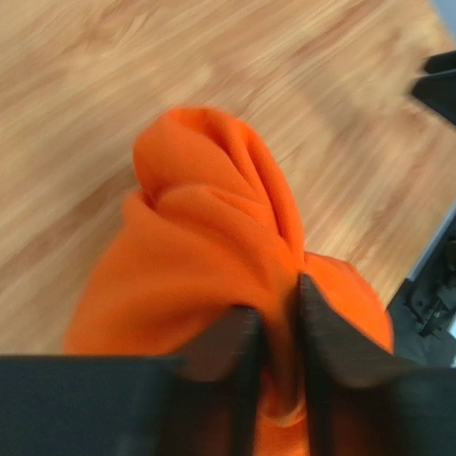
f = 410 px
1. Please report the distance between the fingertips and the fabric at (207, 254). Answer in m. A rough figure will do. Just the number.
0.03
